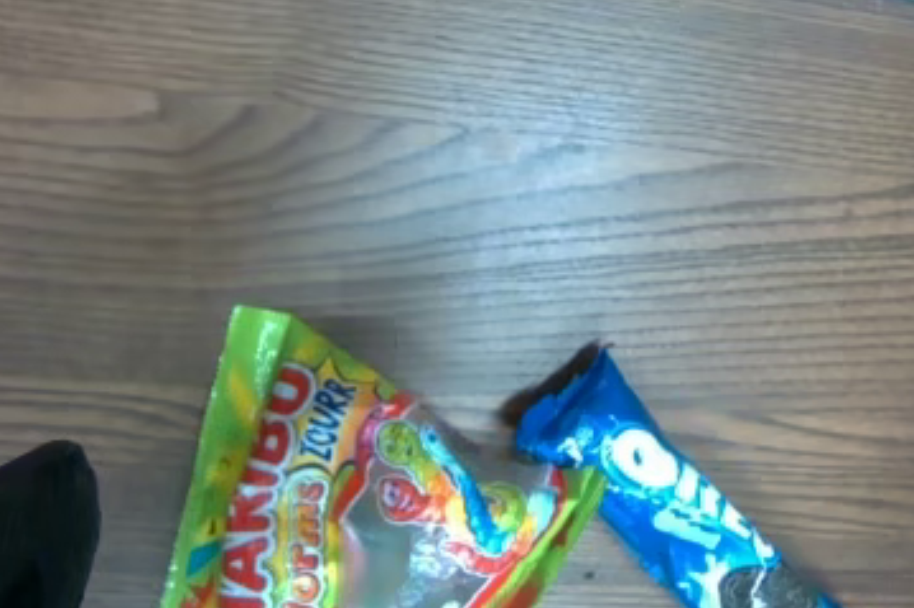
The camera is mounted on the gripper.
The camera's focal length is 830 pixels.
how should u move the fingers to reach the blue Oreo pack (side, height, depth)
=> The displacement from the fingertips to the blue Oreo pack in the end-effector frame is 3.1 in to the right, 8.6 in down and 7.0 in forward.
